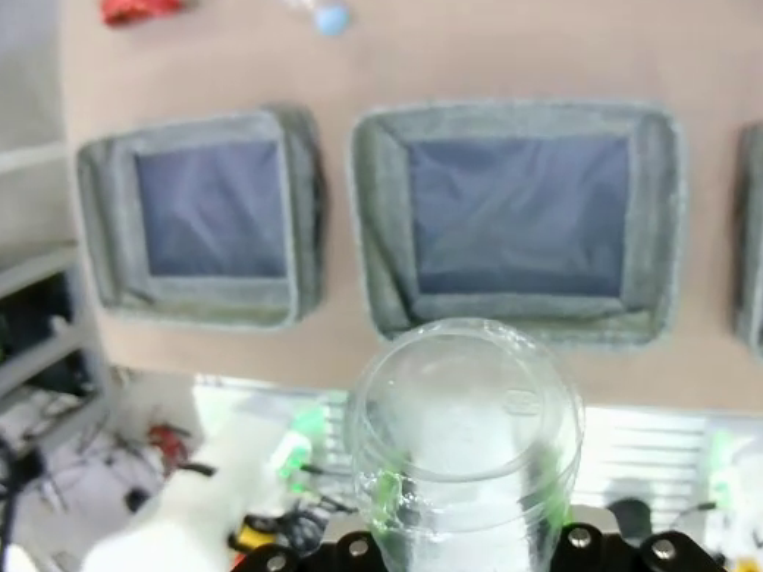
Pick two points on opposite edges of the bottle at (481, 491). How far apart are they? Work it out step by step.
Real span ~ 4.4 cm
Opposite edges: (355, 471), (568, 506)
Span in pixels = sqrt((568 - 355)**2 + (506 - 471)**2) = 216 px
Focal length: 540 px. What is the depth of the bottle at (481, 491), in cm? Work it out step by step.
Distance from the camera = focal length * real span / span in pixels = 540 * 4.4 / 216 = 11.0 cm
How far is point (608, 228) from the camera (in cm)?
50.0
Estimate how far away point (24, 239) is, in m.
1.717
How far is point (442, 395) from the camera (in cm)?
11.2
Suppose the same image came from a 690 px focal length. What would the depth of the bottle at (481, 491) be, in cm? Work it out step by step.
Distance from the camera = focal length * real span / span in pixels = 690 * 4.4 / 216 = 14.1 cm
